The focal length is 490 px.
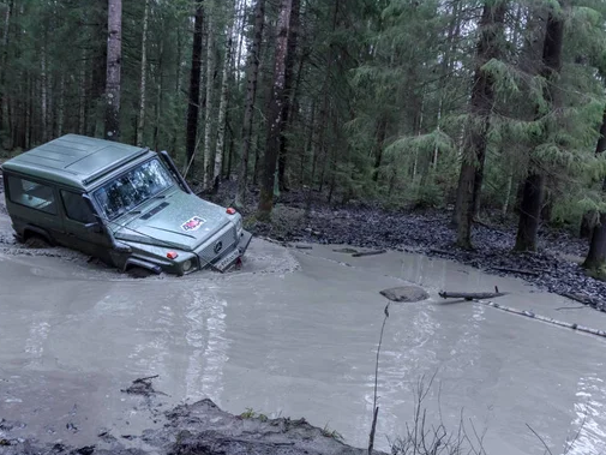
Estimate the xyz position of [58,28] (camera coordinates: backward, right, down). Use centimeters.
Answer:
(-2165, -1110, -904)

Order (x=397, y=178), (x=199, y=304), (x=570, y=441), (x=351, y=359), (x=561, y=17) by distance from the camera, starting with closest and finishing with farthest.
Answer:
(x=570, y=441) < (x=351, y=359) < (x=199, y=304) < (x=561, y=17) < (x=397, y=178)

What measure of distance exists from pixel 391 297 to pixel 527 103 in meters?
6.74

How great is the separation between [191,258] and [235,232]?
1257 millimetres

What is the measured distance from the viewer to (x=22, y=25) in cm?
2569

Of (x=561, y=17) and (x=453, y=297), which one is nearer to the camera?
(x=453, y=297)

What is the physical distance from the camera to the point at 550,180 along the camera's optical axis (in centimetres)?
1218

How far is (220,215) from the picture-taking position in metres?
8.30

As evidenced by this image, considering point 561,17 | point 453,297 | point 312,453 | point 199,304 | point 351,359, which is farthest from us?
point 561,17

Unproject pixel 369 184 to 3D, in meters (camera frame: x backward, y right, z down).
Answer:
(-23.67, 3.18, -2.09)

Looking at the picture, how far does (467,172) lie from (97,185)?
9230mm

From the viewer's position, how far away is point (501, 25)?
36.4 feet

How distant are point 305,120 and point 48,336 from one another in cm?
1898

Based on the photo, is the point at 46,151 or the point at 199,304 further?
the point at 46,151

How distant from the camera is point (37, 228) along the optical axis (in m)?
8.31

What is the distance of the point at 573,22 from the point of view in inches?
427

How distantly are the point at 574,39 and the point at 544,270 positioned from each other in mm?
5694

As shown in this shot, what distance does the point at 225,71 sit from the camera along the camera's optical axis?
17.5 meters

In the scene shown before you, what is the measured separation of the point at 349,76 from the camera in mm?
17453

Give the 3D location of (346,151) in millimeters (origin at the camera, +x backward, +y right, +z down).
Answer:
(-21655, 1904, -3347)

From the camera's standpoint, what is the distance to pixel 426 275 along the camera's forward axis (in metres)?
10.7

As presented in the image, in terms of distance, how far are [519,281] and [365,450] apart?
343 inches

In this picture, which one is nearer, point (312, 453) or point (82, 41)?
point (312, 453)
